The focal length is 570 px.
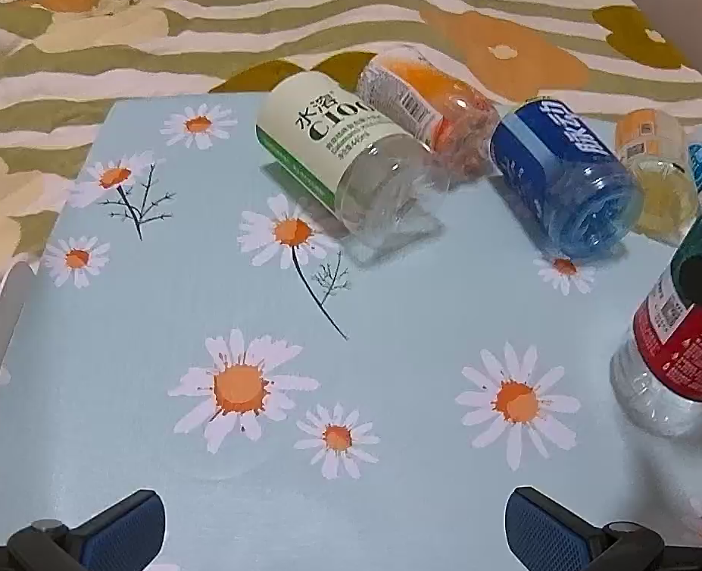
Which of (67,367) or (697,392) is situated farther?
(67,367)

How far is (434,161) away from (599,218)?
4.10 inches

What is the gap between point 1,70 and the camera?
764mm

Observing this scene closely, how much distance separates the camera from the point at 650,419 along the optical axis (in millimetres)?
248

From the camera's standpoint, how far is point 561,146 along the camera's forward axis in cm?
29.9

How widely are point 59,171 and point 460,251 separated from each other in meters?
0.526

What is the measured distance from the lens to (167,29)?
85.2 cm

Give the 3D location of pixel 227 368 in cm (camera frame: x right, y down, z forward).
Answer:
(-5.8, 3.8, 25.9)

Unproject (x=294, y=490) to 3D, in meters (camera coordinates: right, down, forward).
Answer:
(-0.023, 0.085, 0.224)

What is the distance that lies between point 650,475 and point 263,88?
0.678 meters

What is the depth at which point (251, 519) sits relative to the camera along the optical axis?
0.702 ft

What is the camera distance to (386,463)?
23.4 cm

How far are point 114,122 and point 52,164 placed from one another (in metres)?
0.320

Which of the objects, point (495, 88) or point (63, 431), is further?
point (495, 88)

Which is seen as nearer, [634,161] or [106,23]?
[634,161]

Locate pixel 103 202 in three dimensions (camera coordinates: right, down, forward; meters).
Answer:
(-0.153, -0.056, 0.327)

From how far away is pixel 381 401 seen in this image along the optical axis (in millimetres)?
253

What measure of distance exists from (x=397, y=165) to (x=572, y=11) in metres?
0.993

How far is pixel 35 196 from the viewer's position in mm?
585

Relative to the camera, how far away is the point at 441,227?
0.328 m

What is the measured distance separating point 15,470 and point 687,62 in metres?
1.192

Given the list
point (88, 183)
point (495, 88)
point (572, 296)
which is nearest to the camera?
point (572, 296)

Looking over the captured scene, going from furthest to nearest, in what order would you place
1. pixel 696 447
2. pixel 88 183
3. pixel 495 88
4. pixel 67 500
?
pixel 495 88
pixel 88 183
pixel 696 447
pixel 67 500
